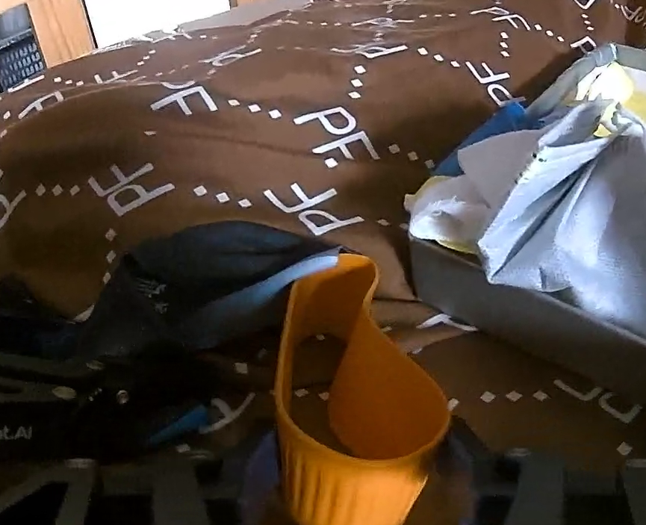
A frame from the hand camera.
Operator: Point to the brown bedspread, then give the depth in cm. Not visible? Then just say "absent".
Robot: (216, 128), 24.2 cm
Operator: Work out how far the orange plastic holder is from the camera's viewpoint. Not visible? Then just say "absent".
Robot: 15.6 cm.
